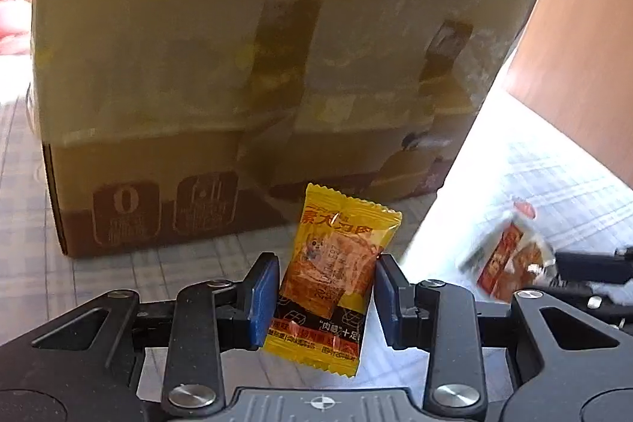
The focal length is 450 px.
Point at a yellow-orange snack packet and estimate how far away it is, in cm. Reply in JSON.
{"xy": [332, 280], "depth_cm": 14.6}
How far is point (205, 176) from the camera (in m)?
0.226
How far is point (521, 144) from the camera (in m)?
0.494
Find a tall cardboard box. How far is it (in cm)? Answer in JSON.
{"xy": [260, 23], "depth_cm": 18.8}
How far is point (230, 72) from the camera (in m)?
0.196
